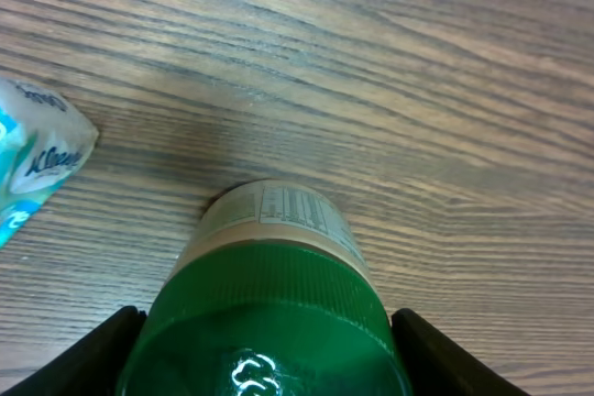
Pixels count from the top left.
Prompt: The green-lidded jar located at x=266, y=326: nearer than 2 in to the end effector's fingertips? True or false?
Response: true

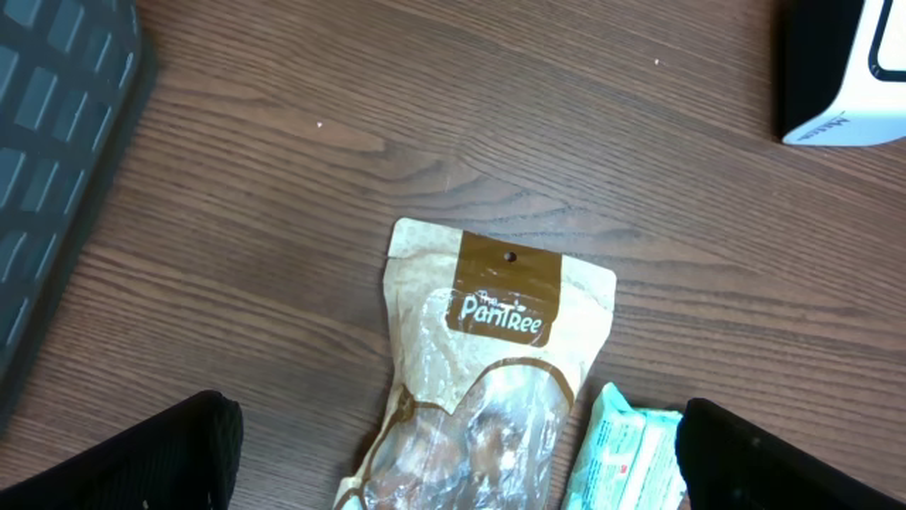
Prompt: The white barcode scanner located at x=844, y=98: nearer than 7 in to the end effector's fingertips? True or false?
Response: false

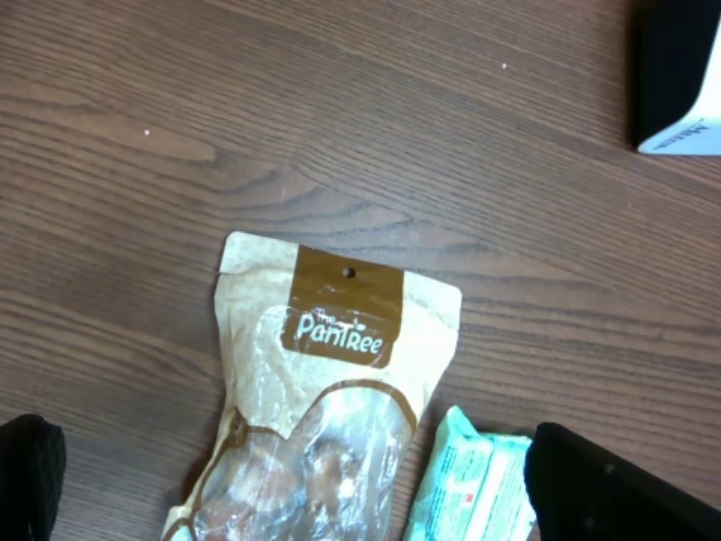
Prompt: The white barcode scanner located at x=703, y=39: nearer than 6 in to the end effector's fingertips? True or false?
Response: false

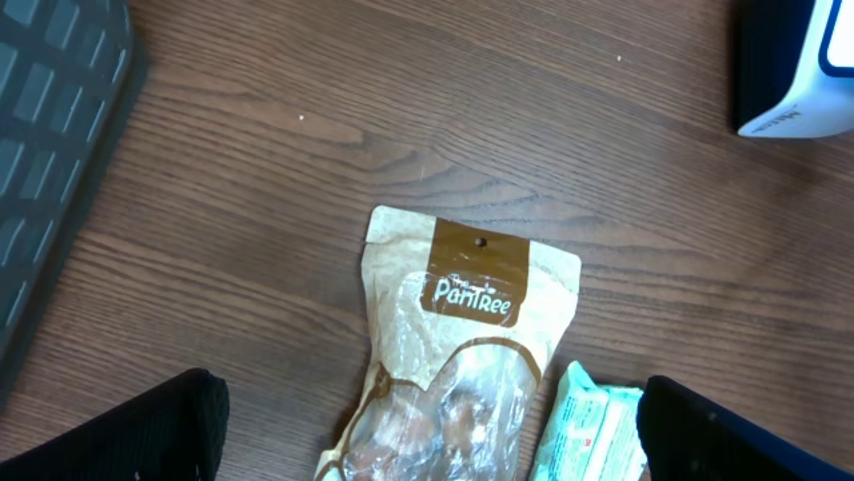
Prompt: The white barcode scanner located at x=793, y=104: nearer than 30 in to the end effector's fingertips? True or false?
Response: true

